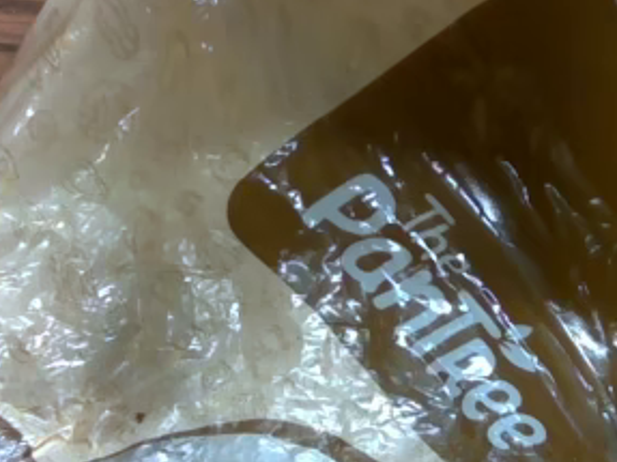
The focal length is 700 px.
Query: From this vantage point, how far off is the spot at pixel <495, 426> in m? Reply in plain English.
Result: It's 0.107 m away.
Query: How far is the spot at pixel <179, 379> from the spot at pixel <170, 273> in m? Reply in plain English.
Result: Somewhere around 0.018 m.
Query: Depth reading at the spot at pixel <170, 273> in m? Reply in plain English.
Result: Roughly 0.109 m.
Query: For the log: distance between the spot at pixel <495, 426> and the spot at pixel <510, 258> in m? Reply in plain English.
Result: 0.028 m
